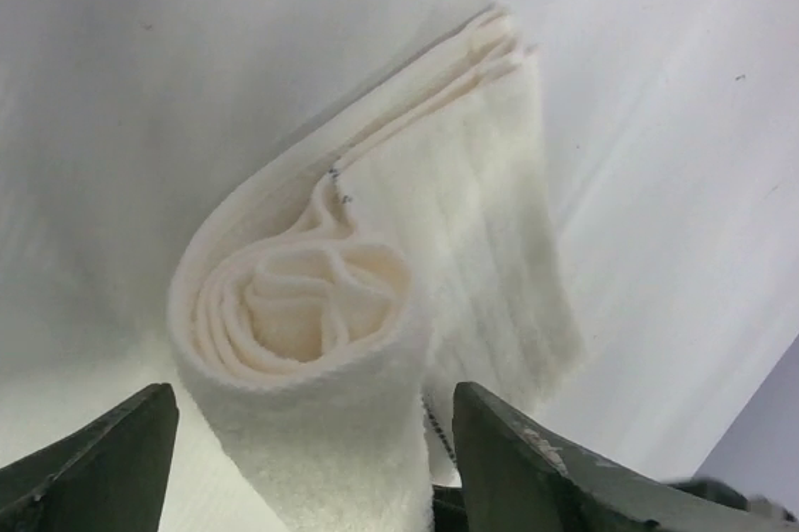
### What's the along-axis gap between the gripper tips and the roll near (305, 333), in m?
Close to 0.007 m.

